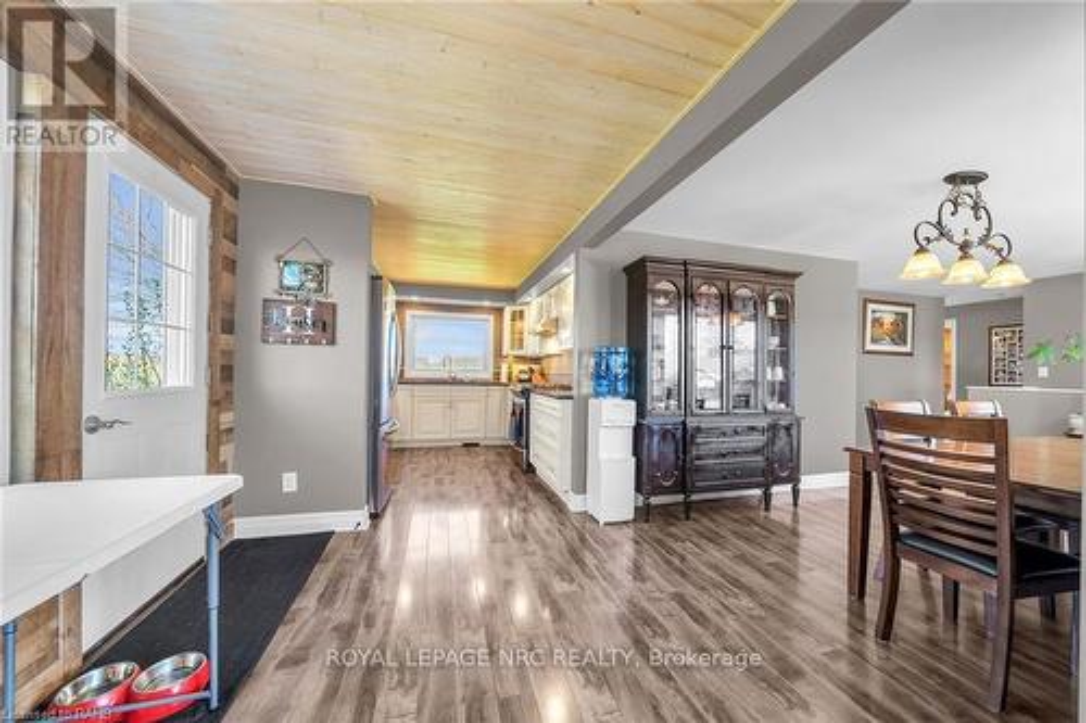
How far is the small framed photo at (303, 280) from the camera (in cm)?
305.9
